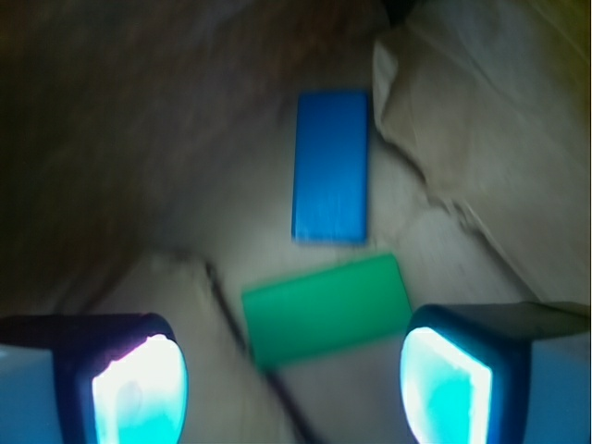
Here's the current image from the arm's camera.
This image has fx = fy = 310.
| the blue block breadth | 2.8 centimetres |
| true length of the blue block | 6.3 centimetres |
